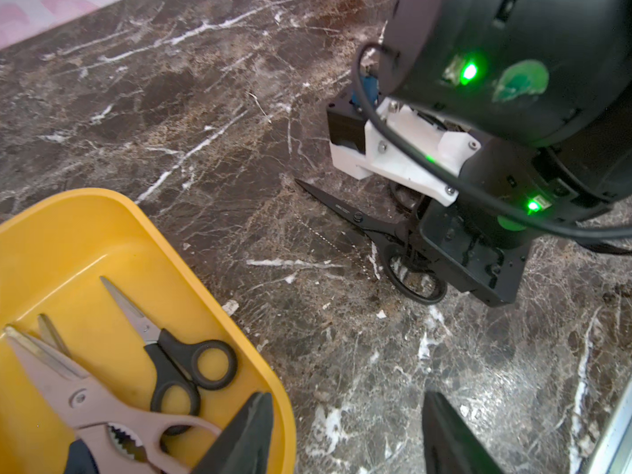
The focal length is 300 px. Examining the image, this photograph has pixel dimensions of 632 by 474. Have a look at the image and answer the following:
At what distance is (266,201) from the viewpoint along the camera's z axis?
29.6 centimetres

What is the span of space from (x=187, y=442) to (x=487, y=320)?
244 millimetres

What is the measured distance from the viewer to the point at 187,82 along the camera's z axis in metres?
0.367

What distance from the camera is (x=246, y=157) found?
12.58 inches

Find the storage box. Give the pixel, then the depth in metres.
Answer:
[128, 205], 0.226 metres

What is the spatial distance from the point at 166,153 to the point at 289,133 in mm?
126

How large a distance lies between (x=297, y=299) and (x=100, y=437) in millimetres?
148

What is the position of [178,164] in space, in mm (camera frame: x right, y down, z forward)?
(-137, -68, 318)

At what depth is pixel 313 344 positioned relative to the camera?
0.240 metres

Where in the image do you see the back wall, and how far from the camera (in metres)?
(0, 9), 0.396 metres

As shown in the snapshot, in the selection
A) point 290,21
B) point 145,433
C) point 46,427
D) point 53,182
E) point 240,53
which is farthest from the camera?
point 290,21

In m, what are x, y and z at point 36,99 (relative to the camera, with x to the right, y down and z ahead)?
(-0.303, -0.142, 0.362)

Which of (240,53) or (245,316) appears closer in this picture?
(245,316)

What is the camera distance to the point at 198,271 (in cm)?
27.0

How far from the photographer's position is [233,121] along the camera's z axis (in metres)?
0.340

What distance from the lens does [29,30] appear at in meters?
0.421

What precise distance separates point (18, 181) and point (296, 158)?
0.868ft

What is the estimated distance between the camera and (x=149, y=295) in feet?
0.859

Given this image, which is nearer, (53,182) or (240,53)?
(53,182)
